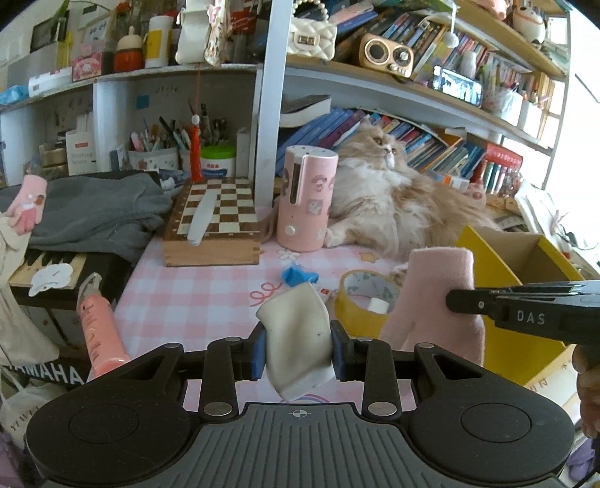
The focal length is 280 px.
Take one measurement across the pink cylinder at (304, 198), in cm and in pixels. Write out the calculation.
True size ~ 7.9 cm
Edge pixels: (281, 195), (330, 202)
Size in the image = sqrt((330 - 281)**2 + (202 - 195)**2) = 49 px
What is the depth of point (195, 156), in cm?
51.3
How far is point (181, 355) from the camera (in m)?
0.09
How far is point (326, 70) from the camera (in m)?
0.51
